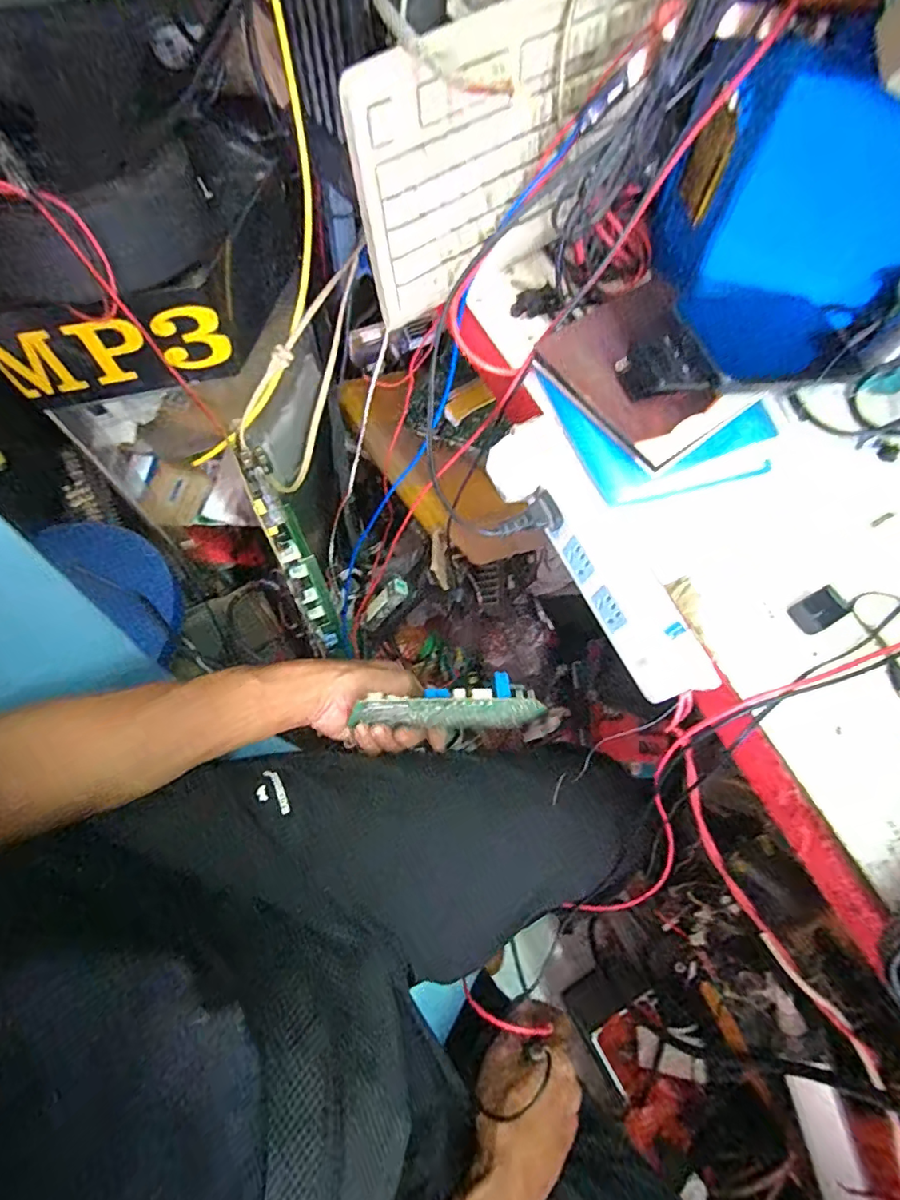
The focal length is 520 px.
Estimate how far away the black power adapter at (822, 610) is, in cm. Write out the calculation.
Endpoints: (796, 625), (840, 595)
Physical size ≈ 3.5 cm
Apparent size = sqrt((840 - 796)^2 + (625 - 595)^2) = 53 px
Depth = focal length * physical size / apparent size = 520 * 3.5 / 53 = 34.3 cm
